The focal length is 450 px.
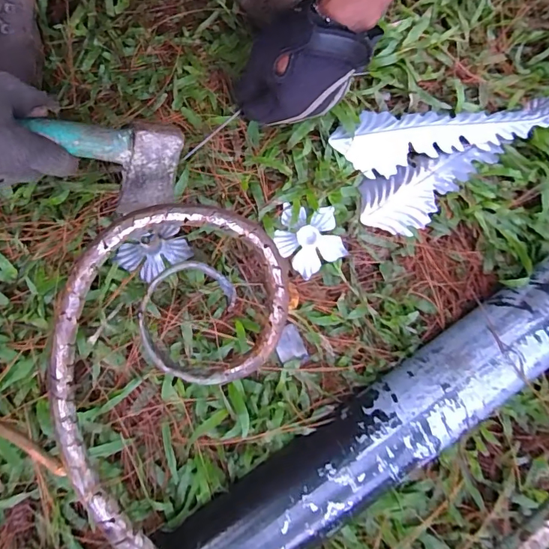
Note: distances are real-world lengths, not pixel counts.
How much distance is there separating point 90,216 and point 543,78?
21.34 inches

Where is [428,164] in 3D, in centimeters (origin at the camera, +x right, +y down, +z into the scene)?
(16.6, -12.8, 50.6)

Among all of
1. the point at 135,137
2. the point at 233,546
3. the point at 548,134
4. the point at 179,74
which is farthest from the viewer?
the point at 548,134

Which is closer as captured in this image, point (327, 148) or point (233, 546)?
point (233, 546)

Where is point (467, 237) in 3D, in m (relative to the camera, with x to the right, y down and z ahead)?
(0.209, -0.051, 0.535)

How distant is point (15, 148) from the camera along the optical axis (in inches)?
12.30

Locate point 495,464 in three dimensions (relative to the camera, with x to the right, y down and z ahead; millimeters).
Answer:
(211, 173, 532)

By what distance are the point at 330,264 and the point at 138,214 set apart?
217mm

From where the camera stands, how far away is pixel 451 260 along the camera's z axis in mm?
526

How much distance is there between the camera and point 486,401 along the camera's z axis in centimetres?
46.9

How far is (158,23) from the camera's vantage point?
0.47 m

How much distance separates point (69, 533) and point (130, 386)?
5.47 inches

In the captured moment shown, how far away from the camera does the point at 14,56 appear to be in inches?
16.18

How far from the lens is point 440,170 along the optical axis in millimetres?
508

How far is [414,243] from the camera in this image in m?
0.52

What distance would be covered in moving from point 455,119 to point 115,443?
1.617 ft

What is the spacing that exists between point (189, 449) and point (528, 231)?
0.42 m

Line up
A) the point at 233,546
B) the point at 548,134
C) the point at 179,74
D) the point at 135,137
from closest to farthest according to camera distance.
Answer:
the point at 135,137, the point at 233,546, the point at 179,74, the point at 548,134

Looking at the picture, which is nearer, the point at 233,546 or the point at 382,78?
the point at 233,546

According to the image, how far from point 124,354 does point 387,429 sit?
9.88 inches

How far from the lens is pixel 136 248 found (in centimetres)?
46.6

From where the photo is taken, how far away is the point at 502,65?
53.6 cm
